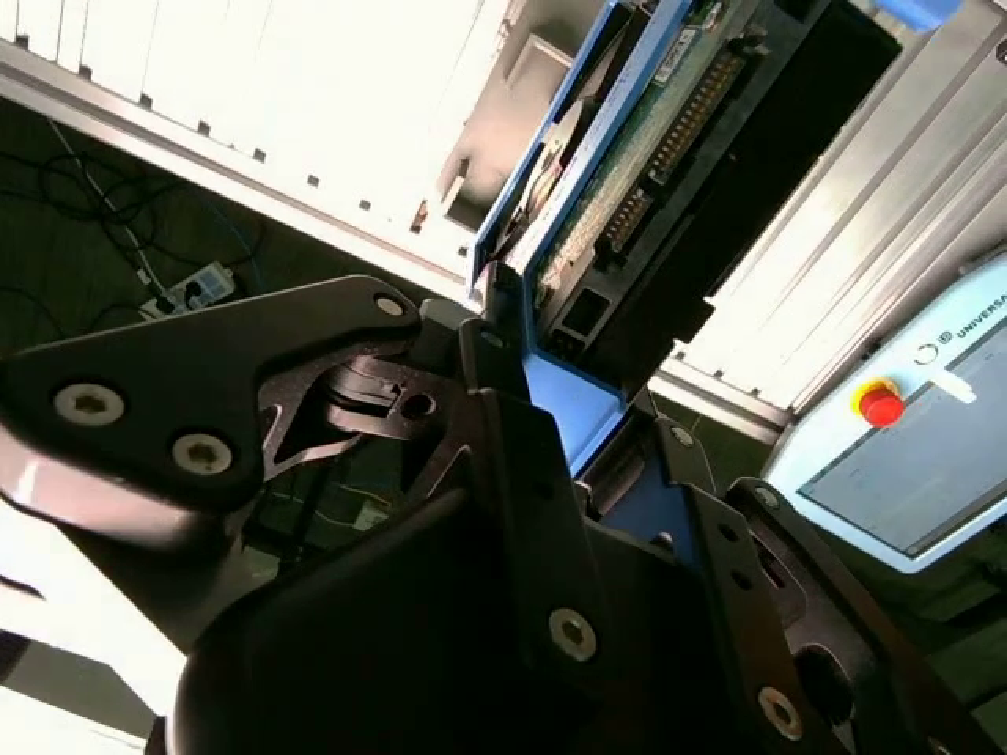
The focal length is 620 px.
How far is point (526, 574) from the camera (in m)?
0.070
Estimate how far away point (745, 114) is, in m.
0.110
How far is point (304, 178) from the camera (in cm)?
44.6
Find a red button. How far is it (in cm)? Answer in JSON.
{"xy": [883, 408], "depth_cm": 47.9}
